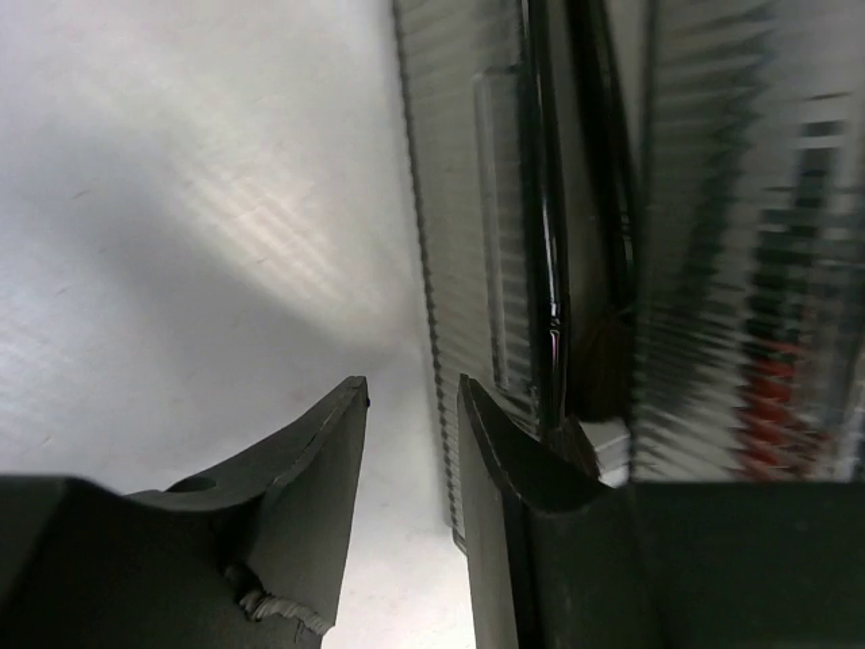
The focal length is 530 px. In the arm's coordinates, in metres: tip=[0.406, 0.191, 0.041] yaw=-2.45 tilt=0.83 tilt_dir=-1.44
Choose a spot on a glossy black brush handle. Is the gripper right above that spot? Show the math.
Glossy black brush handle: pixel (546, 272)
Spot straight below the gripper: (377, 371)
Gap right in the picture ≈ 0.018 m
Gap up in the picture ≈ 0.036 m
Picture right, in the arm's axes = (cos(yaw), sin(yaw)) = (cos(-2.45), sin(-2.45)) = (-0.770, -0.638)
Picture up, in the arm's axes = (-sin(yaw), cos(yaw)) = (0.638, -0.770)
Move = gap right * picture right + gap up * picture up = 0.018 * (-0.770, -0.638) + 0.036 * (0.638, -0.770) = (0.009, -0.039) m
New position = tip + move = (0.406, 0.191) + (0.009, -0.039) = (0.415, 0.152) m
Length of the move = sqrt(0.009^2 + (-0.039)^2) = 0.040 m
Lined up (within 0.02 m)? 0.040 >= 0.02, so no
